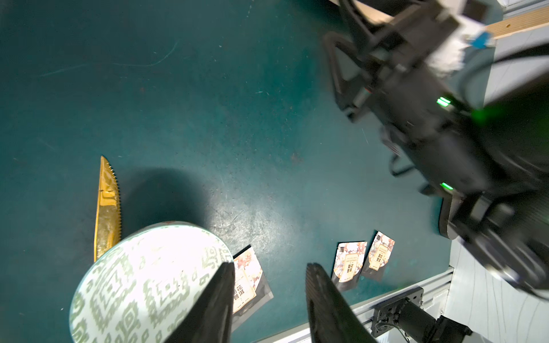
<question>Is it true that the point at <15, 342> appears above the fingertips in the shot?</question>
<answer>no</answer>
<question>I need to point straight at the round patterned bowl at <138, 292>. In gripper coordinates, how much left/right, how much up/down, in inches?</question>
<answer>left by 5.1 in, then down by 3.9 in</answer>
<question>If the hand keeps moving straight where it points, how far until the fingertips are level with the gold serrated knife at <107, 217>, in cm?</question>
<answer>7.6 cm</answer>
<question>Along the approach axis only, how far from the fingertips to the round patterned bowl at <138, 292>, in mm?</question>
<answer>52 mm</answer>
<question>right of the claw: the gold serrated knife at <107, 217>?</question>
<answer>no</answer>
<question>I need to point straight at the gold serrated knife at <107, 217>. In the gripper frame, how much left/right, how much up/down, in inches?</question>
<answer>left by 6.0 in, then down by 1.3 in</answer>
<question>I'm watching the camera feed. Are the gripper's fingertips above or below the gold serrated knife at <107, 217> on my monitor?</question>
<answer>below</answer>
